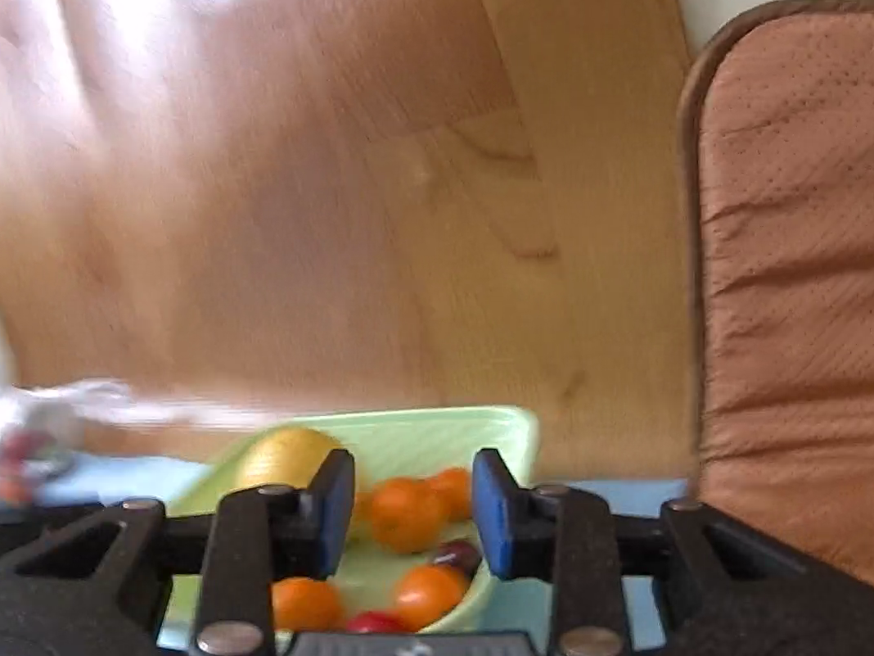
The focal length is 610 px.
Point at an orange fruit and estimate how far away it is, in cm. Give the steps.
Pixel: (408, 516)
Edge pixels: (369, 515), (447, 515)
Span in the image = 447 - 369 = 78 px
Actual span ~ 3.7 cm
Distance = focal length * actual span / span in the image = 610 * 3.7 / 78 = 28.9 cm
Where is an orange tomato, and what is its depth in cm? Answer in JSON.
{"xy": [431, 590], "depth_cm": 21.7}
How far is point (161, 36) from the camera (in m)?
0.34
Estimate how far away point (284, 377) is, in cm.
43.8
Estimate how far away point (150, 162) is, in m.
0.40
